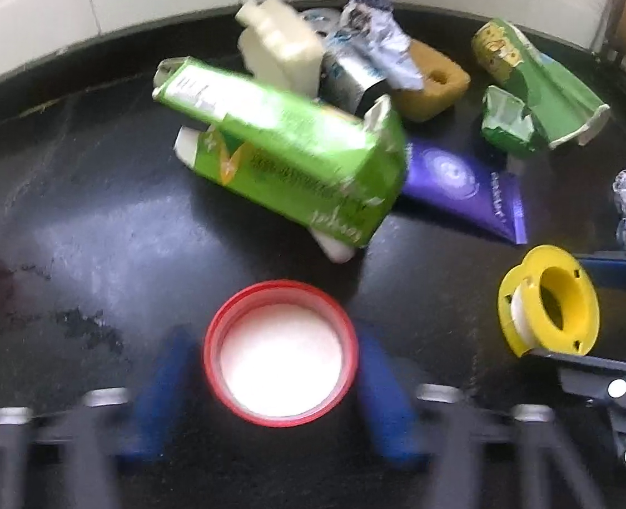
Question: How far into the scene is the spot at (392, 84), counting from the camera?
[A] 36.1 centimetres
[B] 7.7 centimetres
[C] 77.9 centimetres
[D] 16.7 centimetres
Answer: [D]

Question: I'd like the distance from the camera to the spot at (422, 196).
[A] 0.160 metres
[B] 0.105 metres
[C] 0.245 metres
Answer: [A]

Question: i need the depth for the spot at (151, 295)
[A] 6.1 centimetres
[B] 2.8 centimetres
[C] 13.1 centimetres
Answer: [C]

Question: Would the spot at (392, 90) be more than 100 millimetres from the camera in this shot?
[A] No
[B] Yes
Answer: [B]

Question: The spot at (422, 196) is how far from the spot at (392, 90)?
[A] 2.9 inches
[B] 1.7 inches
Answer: [A]

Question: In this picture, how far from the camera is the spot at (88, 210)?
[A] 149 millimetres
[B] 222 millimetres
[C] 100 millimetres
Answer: [A]

